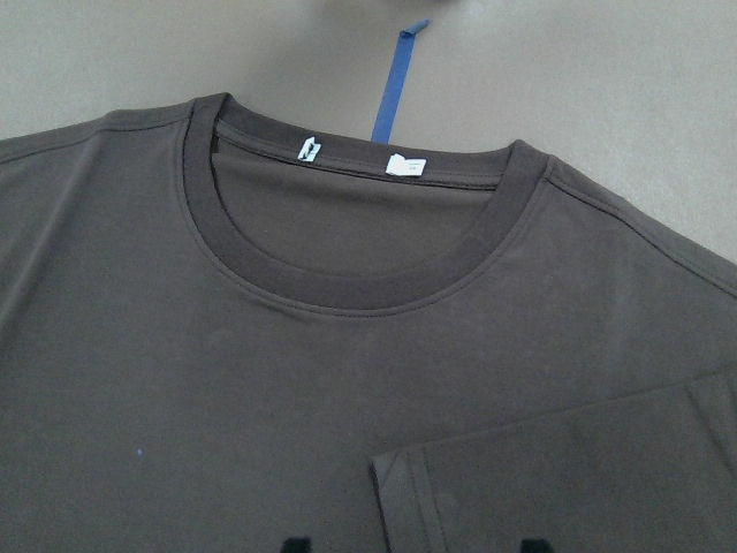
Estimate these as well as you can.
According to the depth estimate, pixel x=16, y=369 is 264mm from the camera.
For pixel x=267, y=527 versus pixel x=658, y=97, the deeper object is pixel x=658, y=97.
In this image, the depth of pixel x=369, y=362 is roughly 246mm.
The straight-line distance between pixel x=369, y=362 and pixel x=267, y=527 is 82mm.
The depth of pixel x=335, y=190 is 282mm.
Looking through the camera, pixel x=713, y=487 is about 210mm away.
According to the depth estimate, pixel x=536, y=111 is 288mm from the camera.
